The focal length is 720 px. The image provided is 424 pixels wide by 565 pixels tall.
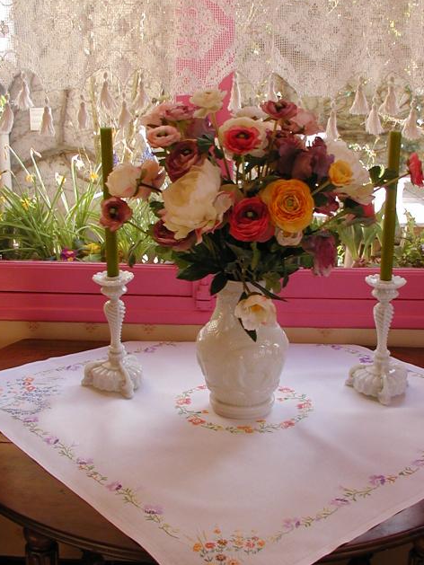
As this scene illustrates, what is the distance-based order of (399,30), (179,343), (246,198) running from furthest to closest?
(179,343) > (399,30) > (246,198)

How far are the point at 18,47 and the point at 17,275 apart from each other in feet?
1.87

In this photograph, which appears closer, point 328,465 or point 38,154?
point 328,465

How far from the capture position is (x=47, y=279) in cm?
184

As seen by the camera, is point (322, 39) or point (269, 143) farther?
point (322, 39)

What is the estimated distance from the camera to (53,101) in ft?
5.90

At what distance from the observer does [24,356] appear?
172 centimetres

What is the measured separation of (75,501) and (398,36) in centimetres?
112

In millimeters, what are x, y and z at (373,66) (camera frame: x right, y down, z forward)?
(344, -463, 1525)

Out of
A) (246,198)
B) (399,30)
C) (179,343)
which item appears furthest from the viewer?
(179,343)

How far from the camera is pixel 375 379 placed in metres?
1.44

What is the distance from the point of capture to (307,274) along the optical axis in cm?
179

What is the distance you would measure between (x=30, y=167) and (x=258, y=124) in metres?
0.92

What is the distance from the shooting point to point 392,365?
1469 millimetres

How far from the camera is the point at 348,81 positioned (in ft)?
5.08

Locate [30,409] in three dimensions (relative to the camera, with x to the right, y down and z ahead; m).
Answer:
(-0.35, 0.25, 1.42)

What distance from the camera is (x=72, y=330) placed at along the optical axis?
1.86m

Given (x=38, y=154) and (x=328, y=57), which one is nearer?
(x=328, y=57)

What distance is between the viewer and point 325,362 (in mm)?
1643

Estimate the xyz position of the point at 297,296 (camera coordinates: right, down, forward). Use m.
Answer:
(0.22, 0.04, 1.80)

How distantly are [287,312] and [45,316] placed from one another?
611 millimetres

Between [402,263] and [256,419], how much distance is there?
715 mm

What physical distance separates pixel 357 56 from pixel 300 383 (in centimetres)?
71
